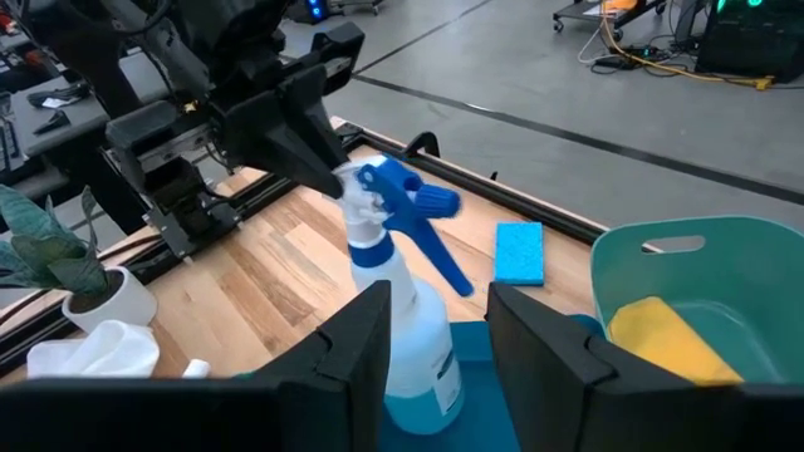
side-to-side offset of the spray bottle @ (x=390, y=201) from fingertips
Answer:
From here, 1.8 cm left.
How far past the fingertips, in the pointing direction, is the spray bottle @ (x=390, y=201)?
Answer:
Around 12.4 cm forward.
